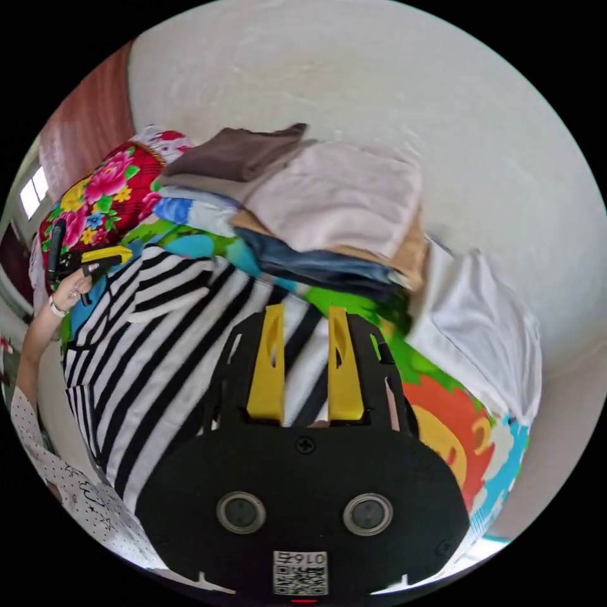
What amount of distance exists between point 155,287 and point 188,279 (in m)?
0.11

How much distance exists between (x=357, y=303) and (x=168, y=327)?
412 millimetres

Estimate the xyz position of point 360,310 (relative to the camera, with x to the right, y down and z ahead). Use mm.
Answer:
(113, 0, 361)

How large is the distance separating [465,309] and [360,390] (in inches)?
15.34

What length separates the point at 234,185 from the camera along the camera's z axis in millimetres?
355

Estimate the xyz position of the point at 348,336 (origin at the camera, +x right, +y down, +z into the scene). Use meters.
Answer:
(0.022, 0.014, 0.090)

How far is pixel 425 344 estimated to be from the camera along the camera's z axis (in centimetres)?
26.5

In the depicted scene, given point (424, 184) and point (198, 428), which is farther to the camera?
point (424, 184)

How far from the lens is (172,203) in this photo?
0.45 metres

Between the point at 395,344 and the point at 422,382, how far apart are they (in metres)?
0.09

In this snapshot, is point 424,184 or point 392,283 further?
point 424,184

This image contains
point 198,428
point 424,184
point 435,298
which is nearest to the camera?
point 198,428

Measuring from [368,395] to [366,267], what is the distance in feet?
0.82

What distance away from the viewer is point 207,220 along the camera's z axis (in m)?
0.42

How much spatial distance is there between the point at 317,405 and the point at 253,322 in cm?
21.3

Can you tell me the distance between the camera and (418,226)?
306 millimetres

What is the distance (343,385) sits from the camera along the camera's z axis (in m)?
0.07

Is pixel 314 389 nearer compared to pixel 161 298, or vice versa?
pixel 314 389

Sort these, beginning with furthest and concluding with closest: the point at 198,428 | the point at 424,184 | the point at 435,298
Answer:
the point at 424,184, the point at 435,298, the point at 198,428

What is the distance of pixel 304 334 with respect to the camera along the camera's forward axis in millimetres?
296

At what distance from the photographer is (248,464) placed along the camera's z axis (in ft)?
0.13

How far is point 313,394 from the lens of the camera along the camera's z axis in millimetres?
259

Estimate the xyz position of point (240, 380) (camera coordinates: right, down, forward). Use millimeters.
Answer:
(-27, 30, 69)
